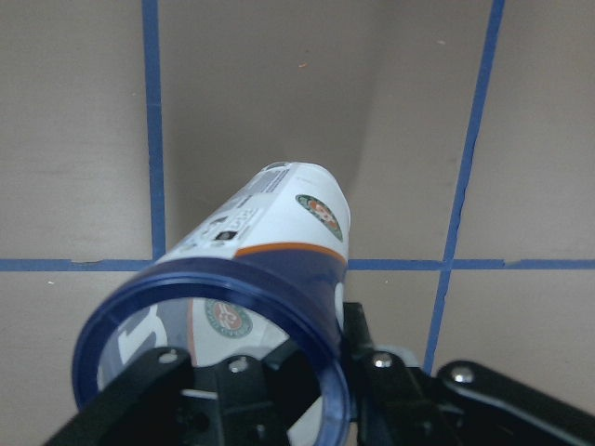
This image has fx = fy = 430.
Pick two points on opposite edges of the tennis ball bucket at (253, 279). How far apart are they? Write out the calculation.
Physical span ~ 7.3 cm
Edge pixels: (101, 304), (341, 304)
Span in the image = 341 - 101 = 240 px
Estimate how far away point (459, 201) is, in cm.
35.9
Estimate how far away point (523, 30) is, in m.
0.322
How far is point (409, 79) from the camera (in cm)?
31.9
